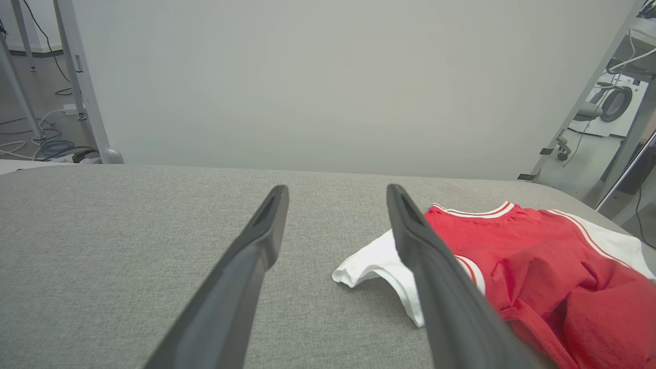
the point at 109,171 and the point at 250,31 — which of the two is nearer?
the point at 109,171

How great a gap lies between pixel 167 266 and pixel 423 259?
0.793 feet

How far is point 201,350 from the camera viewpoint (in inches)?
2.08

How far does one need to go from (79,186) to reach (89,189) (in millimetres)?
19

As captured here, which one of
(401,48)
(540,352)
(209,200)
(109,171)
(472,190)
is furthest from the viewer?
(401,48)

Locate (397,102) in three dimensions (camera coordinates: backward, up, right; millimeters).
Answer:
(-608, 179, 170)

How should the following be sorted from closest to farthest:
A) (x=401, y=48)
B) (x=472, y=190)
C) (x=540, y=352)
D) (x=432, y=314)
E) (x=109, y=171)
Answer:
1. (x=432, y=314)
2. (x=540, y=352)
3. (x=109, y=171)
4. (x=472, y=190)
5. (x=401, y=48)

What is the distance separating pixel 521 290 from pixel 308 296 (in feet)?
0.669

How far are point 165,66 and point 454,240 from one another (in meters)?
0.622

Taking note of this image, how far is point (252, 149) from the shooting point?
2.088 ft

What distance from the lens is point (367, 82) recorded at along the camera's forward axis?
1.887 feet

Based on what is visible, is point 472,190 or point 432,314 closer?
point 432,314

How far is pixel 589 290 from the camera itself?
0.782 feet

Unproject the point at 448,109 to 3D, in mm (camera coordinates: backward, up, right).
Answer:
(-632, 169, 305)

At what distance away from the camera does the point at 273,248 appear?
0.266 ft

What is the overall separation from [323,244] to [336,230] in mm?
30

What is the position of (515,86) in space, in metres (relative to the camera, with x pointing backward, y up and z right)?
(-0.618, 0.226, 0.473)

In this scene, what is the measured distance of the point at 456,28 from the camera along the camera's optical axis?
0.532 meters

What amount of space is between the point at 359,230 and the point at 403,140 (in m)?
0.426

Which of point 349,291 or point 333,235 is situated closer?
point 349,291

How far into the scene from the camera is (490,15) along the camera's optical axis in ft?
1.716

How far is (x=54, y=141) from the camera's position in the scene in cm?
102.5

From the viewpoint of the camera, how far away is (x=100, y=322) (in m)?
0.178
